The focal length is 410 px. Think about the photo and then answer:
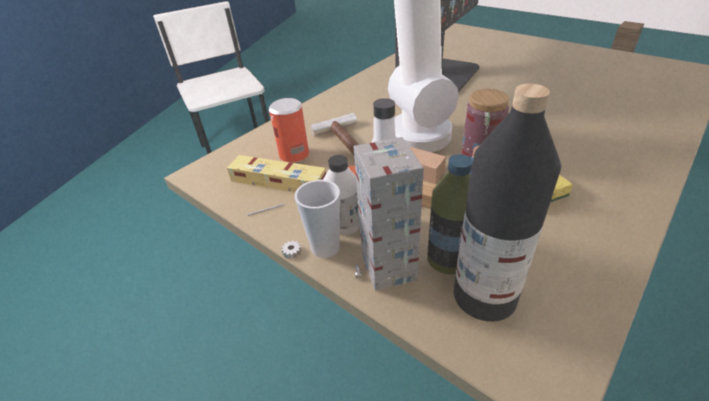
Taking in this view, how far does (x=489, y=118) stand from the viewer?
0.73 m

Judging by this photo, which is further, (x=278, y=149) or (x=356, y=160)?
(x=278, y=149)

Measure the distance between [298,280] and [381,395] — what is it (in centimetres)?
62.8

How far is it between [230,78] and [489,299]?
92.60 inches

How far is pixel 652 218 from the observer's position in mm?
677

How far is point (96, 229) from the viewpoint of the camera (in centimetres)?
218.5

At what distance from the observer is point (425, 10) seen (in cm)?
70.2

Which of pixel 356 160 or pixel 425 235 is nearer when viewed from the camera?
pixel 356 160

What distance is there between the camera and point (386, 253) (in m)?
0.55

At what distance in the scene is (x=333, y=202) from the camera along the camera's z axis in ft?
1.91

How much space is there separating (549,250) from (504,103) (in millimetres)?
269

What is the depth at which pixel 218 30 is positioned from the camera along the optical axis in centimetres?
243.1

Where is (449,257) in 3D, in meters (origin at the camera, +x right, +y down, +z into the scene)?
(0.138, 0.083, 0.590)

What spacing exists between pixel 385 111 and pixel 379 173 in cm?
11.6

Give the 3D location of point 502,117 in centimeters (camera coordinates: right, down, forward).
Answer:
(26.9, -15.1, 73.8)

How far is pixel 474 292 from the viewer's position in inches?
20.57
